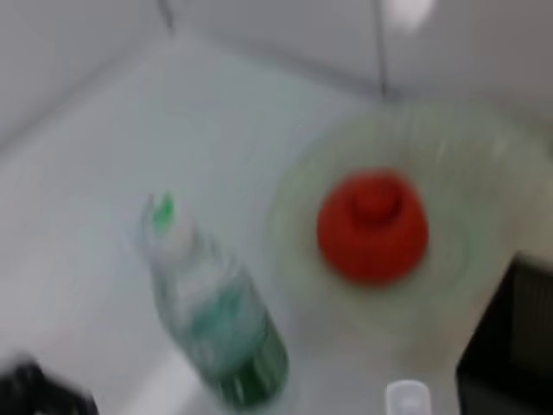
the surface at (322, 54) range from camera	59 cm
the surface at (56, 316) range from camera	54 cm
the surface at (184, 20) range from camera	76 cm
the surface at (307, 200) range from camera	46 cm
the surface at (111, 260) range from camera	57 cm
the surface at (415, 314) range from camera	41 cm
